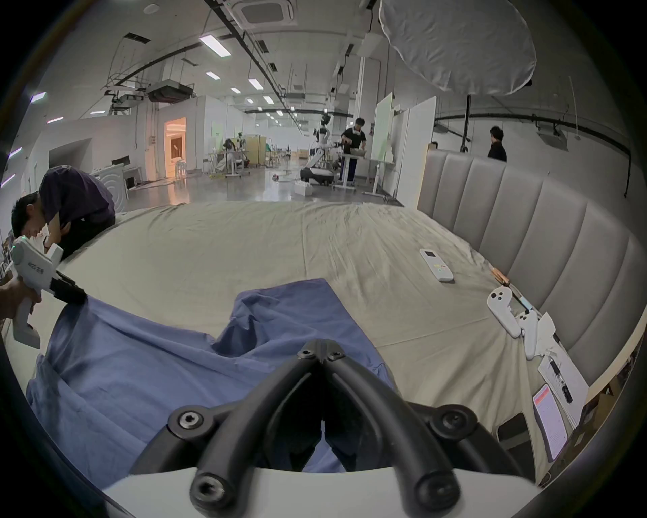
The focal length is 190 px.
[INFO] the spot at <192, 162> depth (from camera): 505 cm.
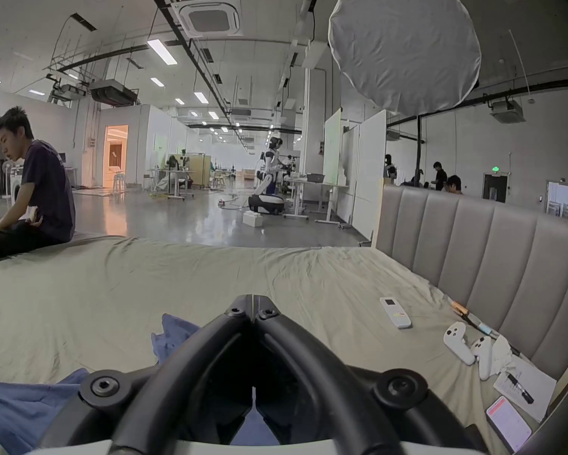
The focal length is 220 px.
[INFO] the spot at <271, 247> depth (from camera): 248 cm.
